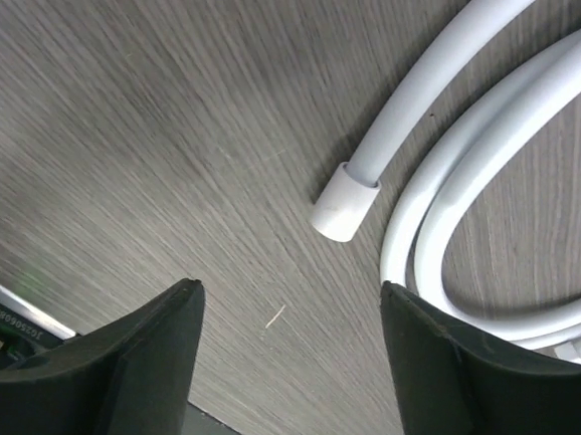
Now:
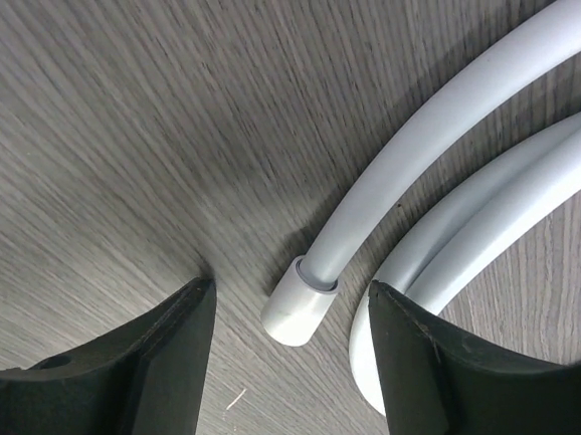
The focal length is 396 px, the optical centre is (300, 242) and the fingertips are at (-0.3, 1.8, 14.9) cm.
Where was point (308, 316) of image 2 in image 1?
[352, 215]
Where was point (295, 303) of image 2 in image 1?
[343, 198]
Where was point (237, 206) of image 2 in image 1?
[296, 109]
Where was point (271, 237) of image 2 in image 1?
[322, 143]
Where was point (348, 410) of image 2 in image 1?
[373, 334]
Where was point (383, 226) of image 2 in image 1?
[416, 135]
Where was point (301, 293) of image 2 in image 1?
[348, 189]
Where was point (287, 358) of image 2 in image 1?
[324, 272]
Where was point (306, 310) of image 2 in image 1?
[352, 205]
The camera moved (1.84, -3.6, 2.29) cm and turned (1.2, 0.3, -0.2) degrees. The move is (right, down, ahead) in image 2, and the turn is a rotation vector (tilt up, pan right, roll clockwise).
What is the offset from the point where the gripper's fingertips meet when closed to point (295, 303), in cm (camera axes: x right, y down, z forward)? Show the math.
Same point in image 1: (343, 198)
Lens distortion: small
With the camera's turn undone = (343, 198) rotated by (-1.2, -0.3, 0.2) degrees = (341, 207)
Shift in y = 207 - 303 = -96 px
Pixels from centre = 207 - 242 = -35 px
Depth = (focal length · move down - pixels from centre · move ahead) / shift = (396 · (-3.6) - (-35) · 2.29) / (-96) = (-1425.6 - (-80.15)) / (-96) = -1345.45 / (-96) = 14.0 cm
Right of the camera = (x - centre x) · depth / focal length = (295 - 300) · 14.0 / 396 = -0.2 cm
Down from the camera = (y - centre y) · depth / focal length = (303 - 242) · 14.0 / 396 = 2.2 cm
From the fingertips = (right, down, depth) - fingertips = (-0.2, 2.2, 14.0) - (-0.3, 1.8, 14.9) = (0.1, 0.4, -0.9) cm
Between the fingers? yes
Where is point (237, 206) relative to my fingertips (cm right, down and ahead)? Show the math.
Same point in image 1: (296, 109)
Lens distortion: small
With the camera's turn undone = (296, 109) rotated by (-1.2, -0.3, 0.2) degrees = (294, 118)
Shift in y = 118 - 206 = -88 px
Pixels from centre = 118 - 242 = -124 px
Depth = (focal length · move down - pixels from centre · move ahead) / shift = (396 · (-3.6) - (-124) · 2.29) / (-88) = (-1425.6 - (-283.96)) / (-88) = -1141.64 / (-88) = 13.0 cm
Right of the camera = (x - centre x) · depth / focal length = (237 - 300) · 13.0 / 396 = -2.1 cm
Down from the camera = (y - centre y) · depth / focal length = (206 - 242) · 13.0 / 396 = -1.2 cm
From the fingertips = (right, down, depth) - fingertips = (-2.1, -1.2, 13.0) - (-0.3, 1.8, 14.9) = (-1.8, -3.0, -1.9) cm
Between the fingers? no
